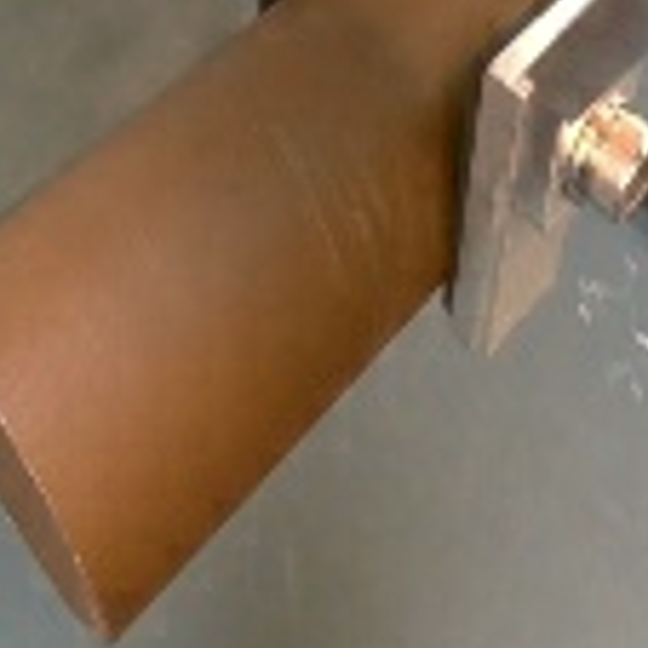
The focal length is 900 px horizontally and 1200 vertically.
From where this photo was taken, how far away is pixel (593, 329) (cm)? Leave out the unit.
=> 30.8
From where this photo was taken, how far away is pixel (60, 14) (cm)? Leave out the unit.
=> 30.8
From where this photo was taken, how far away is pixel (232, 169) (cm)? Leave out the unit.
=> 11.9
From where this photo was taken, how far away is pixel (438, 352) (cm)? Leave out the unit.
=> 29.9
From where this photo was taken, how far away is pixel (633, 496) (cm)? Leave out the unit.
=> 27.9
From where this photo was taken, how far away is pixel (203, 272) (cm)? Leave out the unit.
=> 11.4
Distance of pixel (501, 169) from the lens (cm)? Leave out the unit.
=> 11.9
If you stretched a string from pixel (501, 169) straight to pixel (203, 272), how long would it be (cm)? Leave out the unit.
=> 4.0
